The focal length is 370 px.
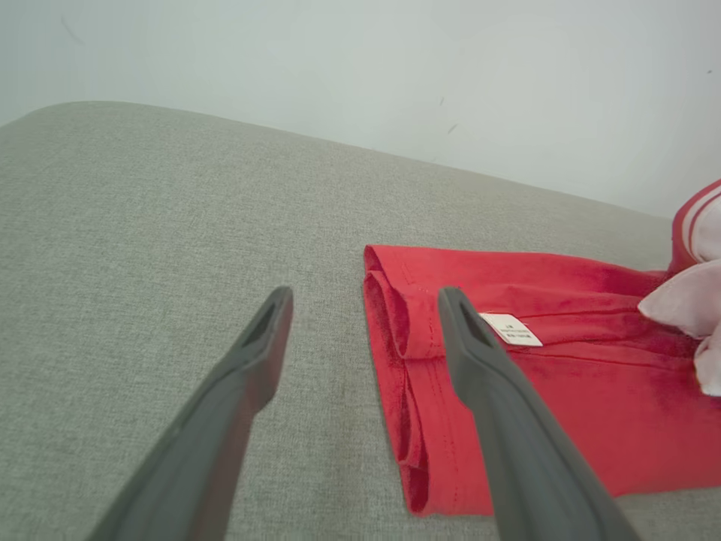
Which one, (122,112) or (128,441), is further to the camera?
(122,112)

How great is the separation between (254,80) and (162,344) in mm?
466

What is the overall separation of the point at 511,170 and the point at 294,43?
0.408 m

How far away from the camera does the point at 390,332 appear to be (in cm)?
19.6

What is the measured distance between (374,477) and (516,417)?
11.2cm

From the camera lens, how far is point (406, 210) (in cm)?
30.7

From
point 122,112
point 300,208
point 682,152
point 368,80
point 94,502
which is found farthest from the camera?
point 682,152

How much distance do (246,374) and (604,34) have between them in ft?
2.240

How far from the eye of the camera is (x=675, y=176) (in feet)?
2.167

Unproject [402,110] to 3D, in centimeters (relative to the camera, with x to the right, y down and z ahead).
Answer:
(6.5, -24.8, 56.1)

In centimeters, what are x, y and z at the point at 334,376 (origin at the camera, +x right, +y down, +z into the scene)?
(-1.3, 5.2, 18.3)

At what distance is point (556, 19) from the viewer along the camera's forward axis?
0.494 m

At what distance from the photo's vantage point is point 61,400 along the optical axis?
0.495 ft

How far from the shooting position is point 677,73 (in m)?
0.547

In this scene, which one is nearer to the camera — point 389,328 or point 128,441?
point 128,441

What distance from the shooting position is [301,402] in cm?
17.1

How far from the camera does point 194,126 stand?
35.8 cm

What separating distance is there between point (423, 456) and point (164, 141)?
32.0cm

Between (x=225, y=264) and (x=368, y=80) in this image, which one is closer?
(x=225, y=264)

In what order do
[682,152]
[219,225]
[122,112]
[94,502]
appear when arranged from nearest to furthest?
[94,502], [219,225], [122,112], [682,152]

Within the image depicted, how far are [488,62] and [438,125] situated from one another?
111 mm

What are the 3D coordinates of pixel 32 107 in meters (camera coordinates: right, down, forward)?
(-0.491, -0.245, 0.517)

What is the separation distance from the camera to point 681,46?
52.3cm
